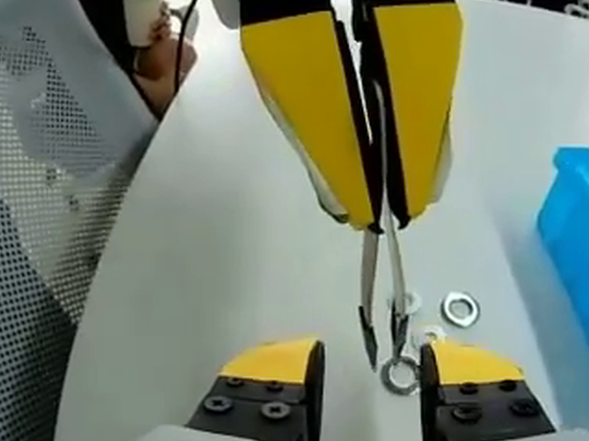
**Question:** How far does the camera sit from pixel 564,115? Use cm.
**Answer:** Looks like 30.1 cm.

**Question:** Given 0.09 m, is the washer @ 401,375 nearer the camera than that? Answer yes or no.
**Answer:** No

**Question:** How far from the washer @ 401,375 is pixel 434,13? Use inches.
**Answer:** The distance is about 5.5 in.

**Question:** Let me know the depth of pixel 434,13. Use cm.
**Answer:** Close to 7.3 cm.

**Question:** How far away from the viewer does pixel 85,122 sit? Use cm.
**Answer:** It's about 23.7 cm away.

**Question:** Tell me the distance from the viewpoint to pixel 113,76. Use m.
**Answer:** Looks like 0.257 m.

